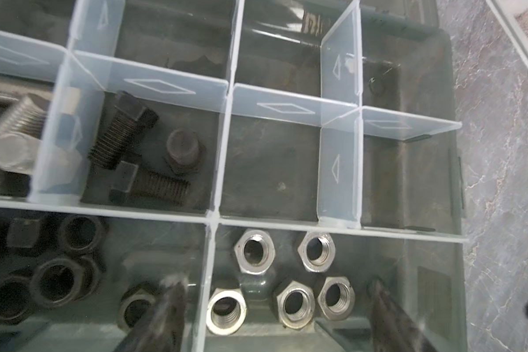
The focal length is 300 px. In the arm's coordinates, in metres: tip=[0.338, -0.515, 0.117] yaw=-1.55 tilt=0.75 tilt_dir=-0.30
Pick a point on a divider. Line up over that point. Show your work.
Divider: at (204, 284)
Where the gripper would land: (231, 259)
Offset right in the picture ≈ -0.019 m
Offset up in the picture ≈ -0.003 m
Picture right, in the arm's axes = (cos(yaw), sin(yaw)) = (cos(-1.55), sin(-1.55)) = (0.021, -1.000)
Picture up, in the arm's axes = (-sin(yaw), cos(yaw)) = (1.000, 0.021)
Move = offset right * picture right + offset up * picture up = -0.019 * (0.021, -1.000) + (-0.003) * (1.000, 0.021) = (-0.003, 0.019) m
Goal = tip + move = (0.338, -0.515) + (-0.003, 0.019) = (0.335, -0.496) m
Length of the move = sqrt((-0.003)^2 + 0.019^2) = 0.019 m
Lined up already (within 0.02 m)? 0.019 < 0.02, so yes
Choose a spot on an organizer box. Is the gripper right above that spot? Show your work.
Organizer box: at (456, 165)
Where the gripper would land: (231, 259)
Offset right in the picture ≈ 0.133 m
Offset up in the picture ≈ 0.052 m
Picture right, in the arm's axes = (cos(yaw), sin(yaw)) = (cos(-1.55), sin(-1.55)) = (0.021, -1.000)
Picture up, in the arm's axes = (-sin(yaw), cos(yaw)) = (1.000, 0.021)
Move = offset right * picture right + offset up * picture up = 0.133 * (0.021, -1.000) + 0.052 * (1.000, 0.021) = (0.055, -0.132) m
Goal = tip + move = (0.338, -0.515) + (0.055, -0.132) = (0.393, -0.647) m
Length of the move = sqrt(0.055^2 + (-0.132)^2) = 0.143 m
Lined up (within 0.02 m)? 0.143 >= 0.02, so no
